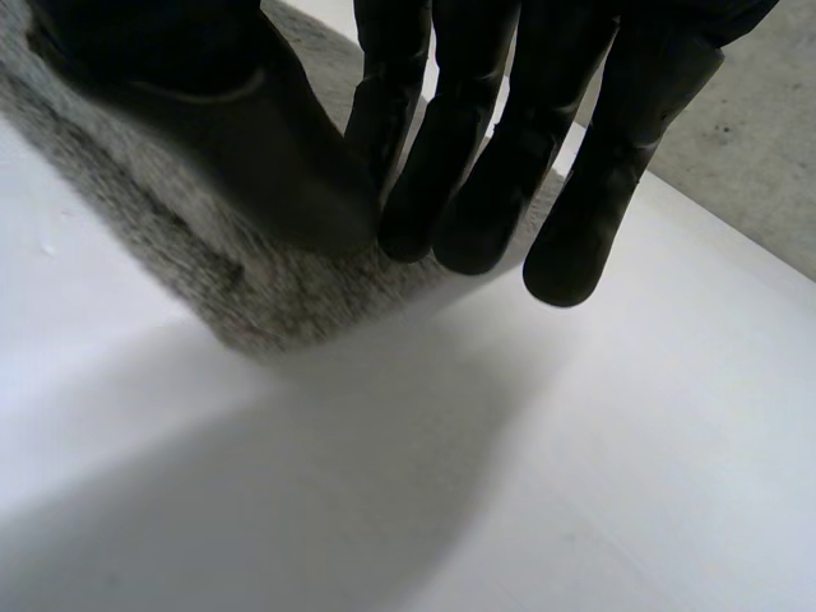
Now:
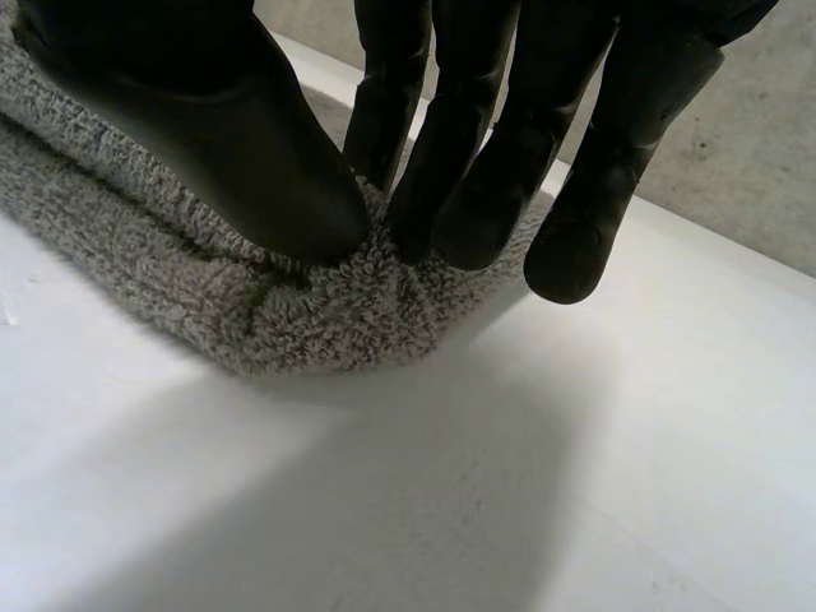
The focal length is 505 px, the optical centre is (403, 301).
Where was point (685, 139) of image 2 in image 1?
[708, 121]
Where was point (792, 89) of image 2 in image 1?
out of view
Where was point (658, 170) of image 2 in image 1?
[675, 149]
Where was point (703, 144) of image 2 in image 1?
[726, 129]
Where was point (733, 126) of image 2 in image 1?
[760, 114]
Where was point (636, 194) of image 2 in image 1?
[651, 171]
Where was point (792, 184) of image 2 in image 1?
[806, 181]
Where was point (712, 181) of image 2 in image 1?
[727, 168]
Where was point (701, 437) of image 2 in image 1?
[638, 420]
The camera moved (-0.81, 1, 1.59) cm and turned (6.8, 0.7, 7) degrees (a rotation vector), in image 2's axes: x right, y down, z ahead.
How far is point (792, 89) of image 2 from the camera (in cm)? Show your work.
Match in image 1: out of view, so can't triangulate
Estimated depth: about 49.6 cm
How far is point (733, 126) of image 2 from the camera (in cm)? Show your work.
Match in image 1: (760, 114)
Lens distortion: small
With the camera's turn undone = (760, 114) rotated by (-6.8, -0.7, -7) degrees = (716, 142)
Shift in x = 716 - 733 = -17 px
Pixels from centre = 716 - 403 = 313 px
Depth = (focal length * move right - pixels from centre * move ahead) / shift = (505 * (-0.81) - 313 * 1.59) / (-17) = (-409.05 - 497.67) / (-17) = -906.72 / (-17) = 53.3 cm
